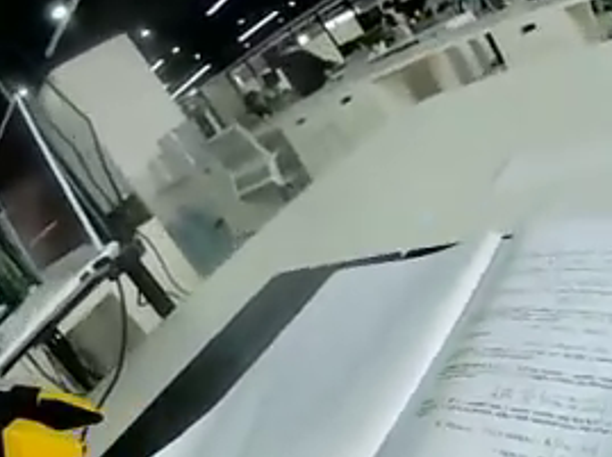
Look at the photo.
distance from camera to pixel (x=42, y=437), in cm?
~23 cm.
distance from camera to pixel (x=449, y=130), in cm?
~73 cm.
distance from camera to pixel (x=144, y=396), in cm?
~45 cm.
distance from camera to pixel (x=151, y=194), in cm?
~427 cm.
distance from camera to pixel (x=440, y=44), in cm?
~249 cm.
distance from camera to pixel (x=513, y=369), in cm?
~21 cm.
From this vantage point, how far off is pixel (x=337, y=330), in cm?
~36 cm.
